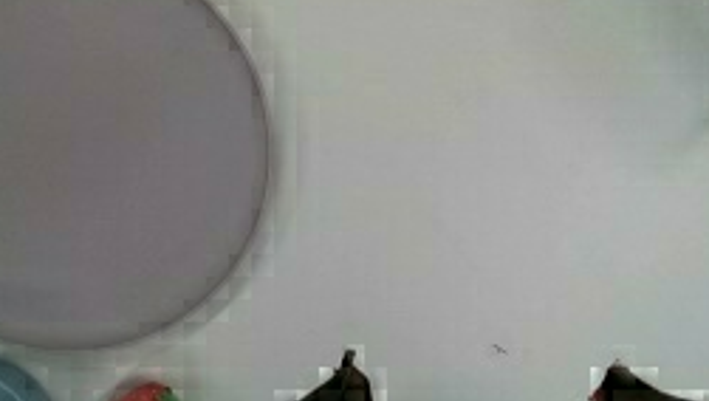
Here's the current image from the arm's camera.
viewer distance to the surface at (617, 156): 22 inches
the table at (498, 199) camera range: 22 inches
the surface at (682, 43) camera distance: 22 inches
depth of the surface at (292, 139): 21 inches
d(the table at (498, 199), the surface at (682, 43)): 6 inches
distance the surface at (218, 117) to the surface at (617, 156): 10 inches
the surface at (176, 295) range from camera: 20 inches
